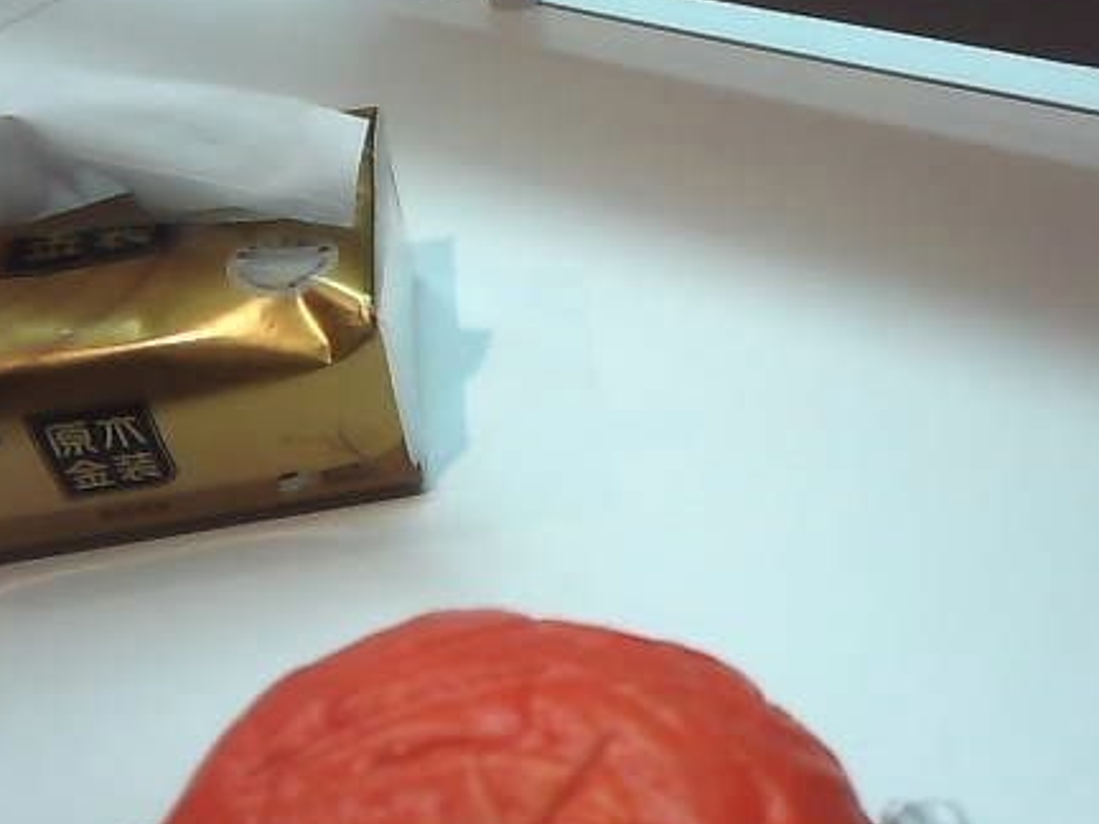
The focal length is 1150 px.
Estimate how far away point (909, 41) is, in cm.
45.0
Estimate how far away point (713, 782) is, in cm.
8.7
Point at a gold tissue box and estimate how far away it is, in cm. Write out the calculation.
Pixel: (105, 372)
Endpoints: (82, 210), (137, 536)
Size in the image = sqrt((137 - 82)^2 + (536 - 210)^2) = 331 px
Real size: about 7.9 cm
Distance = focal length * real size / size in the image = 1150 * 7.9 / 331 = 27.4 cm
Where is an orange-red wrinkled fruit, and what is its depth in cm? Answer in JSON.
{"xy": [484, 815], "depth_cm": 8.2}
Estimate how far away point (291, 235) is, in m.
0.273
